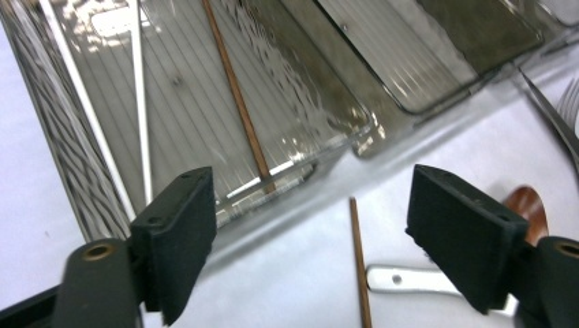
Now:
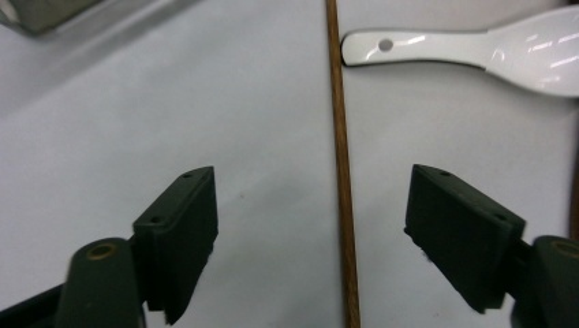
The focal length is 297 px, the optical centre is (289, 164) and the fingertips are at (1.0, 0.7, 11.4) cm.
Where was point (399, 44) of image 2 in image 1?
[406, 279]
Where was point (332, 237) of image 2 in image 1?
out of view
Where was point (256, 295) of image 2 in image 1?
out of view
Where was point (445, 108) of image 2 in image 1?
[441, 322]
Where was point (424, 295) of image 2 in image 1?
out of view
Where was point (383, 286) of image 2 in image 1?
out of view
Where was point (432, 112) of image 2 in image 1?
[432, 326]
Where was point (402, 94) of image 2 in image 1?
[410, 312]
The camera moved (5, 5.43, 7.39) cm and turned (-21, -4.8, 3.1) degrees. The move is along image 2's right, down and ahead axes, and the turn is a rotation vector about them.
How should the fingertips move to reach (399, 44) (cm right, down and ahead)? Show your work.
Same point in image 1: (406, 279)
Lens distortion: small
Corrected for the turn = (406, 279) rotated by (21, 4.8, -3.1) degrees = (430, 160)
Parallax in y = 160 - 44 = 116 px
Pixels from centre = 160 - 164 = -4 px
Depth = (focal length * move down - pixels from centre * move ahead) / parallax = (297 * 5.43 - (-4) * 7.39) / 116 = (1612.71 - (-29.56)) / 116 = 1642.27 / 116 = 14.2 cm
Right of the camera = (x - centre x) * depth / focal length = (399 - 289) * 14.2 / 297 = 5.3 cm
Down from the camera = (y - centre y) * depth / focal length = (44 - 164) * 14.2 / 297 = -5.7 cm
From the fingertips = (right, down, depth) - fingertips = (5.3, -5.7, 14.2) - (1.0, 0.7, 11.4) = (4.3, -6.4, 2.8) cm
Between the fingers? no
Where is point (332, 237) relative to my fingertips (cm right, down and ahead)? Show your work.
Same point in image 1: out of view, so can't triangulate
Depth by eye ≈ 14.5 cm
Right of the camera = (x - centre x) * depth / focal length = (332 - 289) * 14.5 / 297 = 2.1 cm
Down from the camera = (y - centre y) * depth / focal length = (237 - 164) * 14.5 / 297 = 3.6 cm
From the fingertips = (right, down, depth) - fingertips = (2.1, 3.6, 14.5) - (1.0, 0.7, 11.4) = (1.1, 2.9, 3.1) cm
Between the fingers? no
